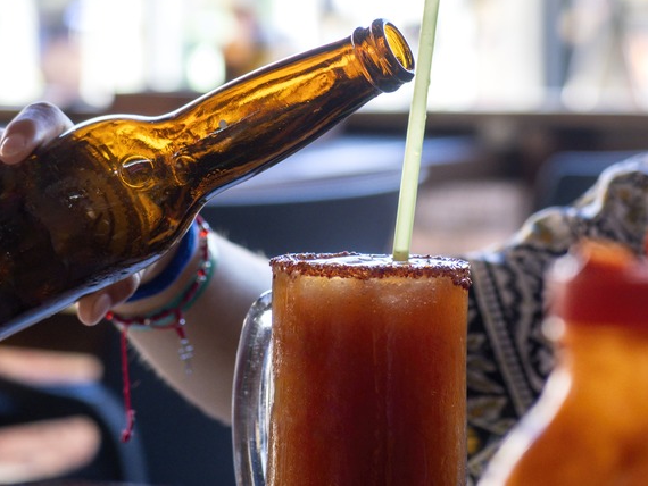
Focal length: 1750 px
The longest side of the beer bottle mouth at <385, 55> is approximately 0.025 m.
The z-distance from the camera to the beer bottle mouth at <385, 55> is 0.614 m.
